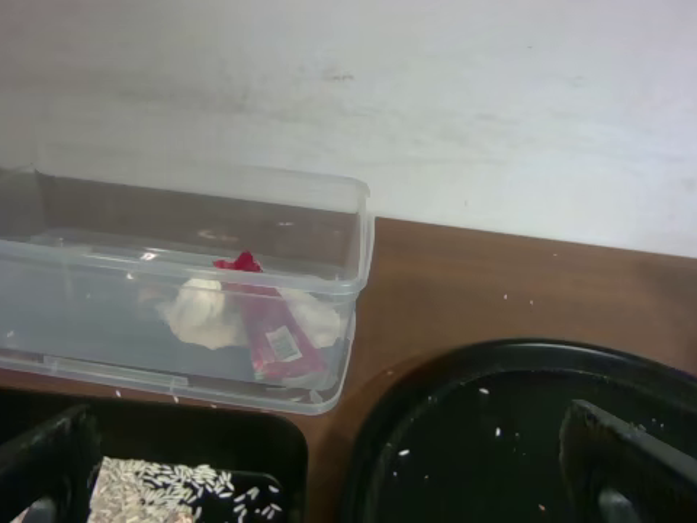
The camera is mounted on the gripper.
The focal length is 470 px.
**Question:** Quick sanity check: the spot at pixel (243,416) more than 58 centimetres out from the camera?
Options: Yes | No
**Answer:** No

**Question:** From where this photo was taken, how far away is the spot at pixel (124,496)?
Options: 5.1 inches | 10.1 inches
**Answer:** 10.1 inches

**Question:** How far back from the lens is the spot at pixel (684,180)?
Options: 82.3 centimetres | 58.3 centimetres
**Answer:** 58.3 centimetres

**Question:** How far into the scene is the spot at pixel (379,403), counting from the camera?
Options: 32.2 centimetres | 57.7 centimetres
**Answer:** 32.2 centimetres

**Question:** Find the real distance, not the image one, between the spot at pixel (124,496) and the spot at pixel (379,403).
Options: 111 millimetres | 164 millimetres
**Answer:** 164 millimetres

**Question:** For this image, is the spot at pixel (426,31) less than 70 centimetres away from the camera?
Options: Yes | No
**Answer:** Yes

